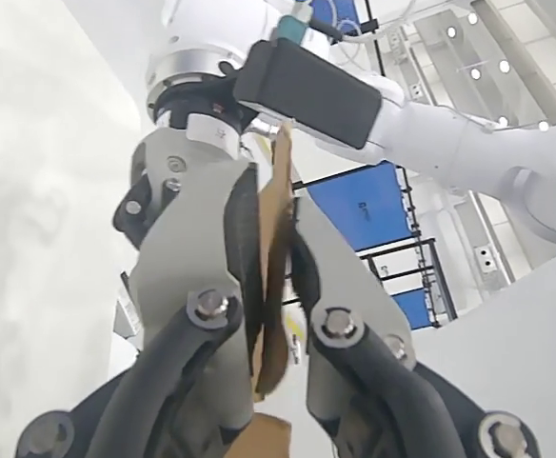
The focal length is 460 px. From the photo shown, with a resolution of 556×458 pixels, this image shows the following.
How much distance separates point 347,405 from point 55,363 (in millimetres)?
400

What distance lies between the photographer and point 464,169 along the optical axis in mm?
536

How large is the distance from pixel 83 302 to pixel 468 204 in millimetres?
5361

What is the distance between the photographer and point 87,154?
0.536 meters

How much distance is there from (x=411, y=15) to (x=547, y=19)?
1627 millimetres

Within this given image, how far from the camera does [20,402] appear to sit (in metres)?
0.363

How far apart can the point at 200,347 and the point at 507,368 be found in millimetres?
413

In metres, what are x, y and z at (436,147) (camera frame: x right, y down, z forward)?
(0.187, -0.096, 0.532)

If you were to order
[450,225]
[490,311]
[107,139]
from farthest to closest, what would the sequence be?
[450,225] → [107,139] → [490,311]

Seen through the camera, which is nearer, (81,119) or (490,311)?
(490,311)

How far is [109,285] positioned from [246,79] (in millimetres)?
379

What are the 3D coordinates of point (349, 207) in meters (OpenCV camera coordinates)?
(0.643, -0.197, 4.090)

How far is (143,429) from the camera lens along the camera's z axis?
2.72 inches

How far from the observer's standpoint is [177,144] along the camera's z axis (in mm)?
266

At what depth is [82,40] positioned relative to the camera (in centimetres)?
58.1

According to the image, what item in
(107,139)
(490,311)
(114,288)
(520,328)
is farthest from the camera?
(107,139)

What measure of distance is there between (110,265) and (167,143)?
31.5cm

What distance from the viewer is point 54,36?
0.520m

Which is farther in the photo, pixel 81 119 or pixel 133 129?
pixel 133 129

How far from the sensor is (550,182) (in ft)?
1.654

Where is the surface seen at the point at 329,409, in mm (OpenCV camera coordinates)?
(10, 35, 89)

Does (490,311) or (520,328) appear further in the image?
(490,311)

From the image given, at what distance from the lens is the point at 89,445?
0.068 m
